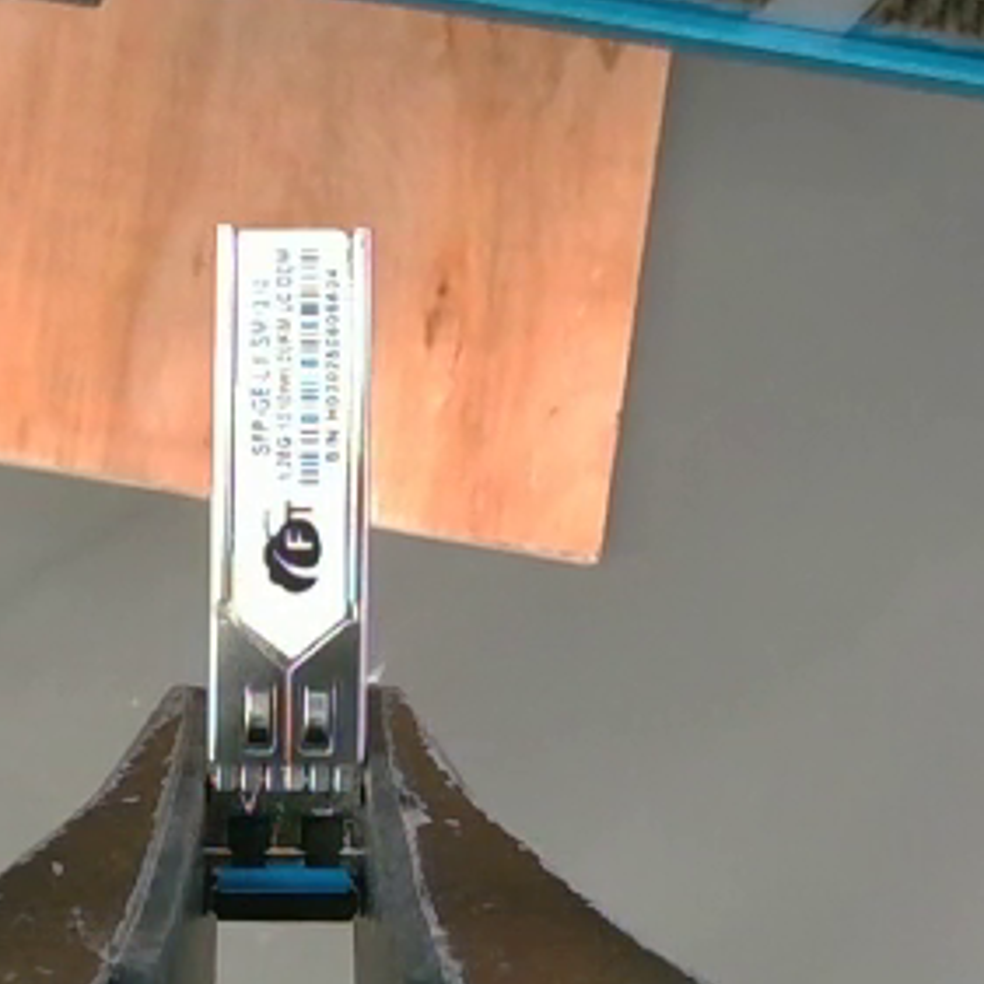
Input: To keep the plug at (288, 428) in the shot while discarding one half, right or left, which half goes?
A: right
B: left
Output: A
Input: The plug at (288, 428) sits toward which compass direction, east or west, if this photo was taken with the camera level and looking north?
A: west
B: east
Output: A
